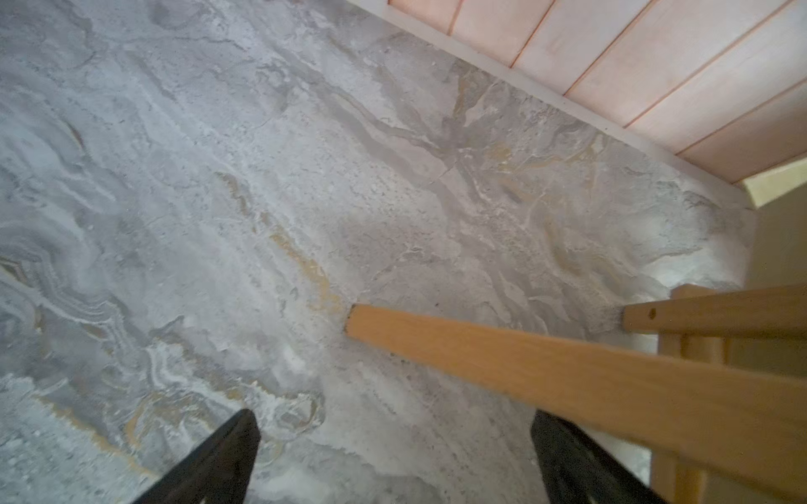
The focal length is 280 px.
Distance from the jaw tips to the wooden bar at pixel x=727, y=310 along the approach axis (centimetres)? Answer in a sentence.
To be level with the wooden bar at pixel x=727, y=310, the gripper must still advance 5.8 cm.
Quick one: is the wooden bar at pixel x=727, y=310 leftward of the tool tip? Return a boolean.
false
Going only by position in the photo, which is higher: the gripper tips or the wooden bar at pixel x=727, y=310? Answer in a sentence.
In the photo, the wooden bar at pixel x=727, y=310 appears higher than the gripper tips.
